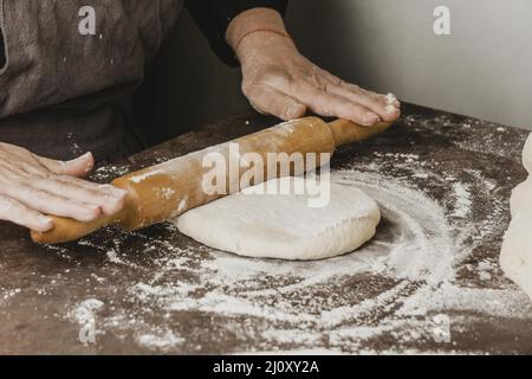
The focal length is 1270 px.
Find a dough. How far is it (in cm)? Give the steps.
Pixel: (284, 223)
Endpoints: (177, 225), (378, 220)
Size in pixels = √((378 - 177)² + (225 - 220)²) = 201 px
True size ≈ 21.2 cm
Depth = focal length · true size / size in pixels = 1270 · 21.2 / 201 = 134.0 cm
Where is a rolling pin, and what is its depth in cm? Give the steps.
Pixel: (190, 171)
Endpoints: (34, 238), (389, 124)
Size in pixels = √((389 - 34)² + (238 - 124)²) = 373 px
True size ≈ 40.3 cm
Depth = focal length · true size / size in pixels = 1270 · 40.3 / 373 = 137.2 cm
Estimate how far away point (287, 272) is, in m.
1.290
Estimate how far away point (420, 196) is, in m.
1.457
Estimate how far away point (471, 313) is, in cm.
121.7
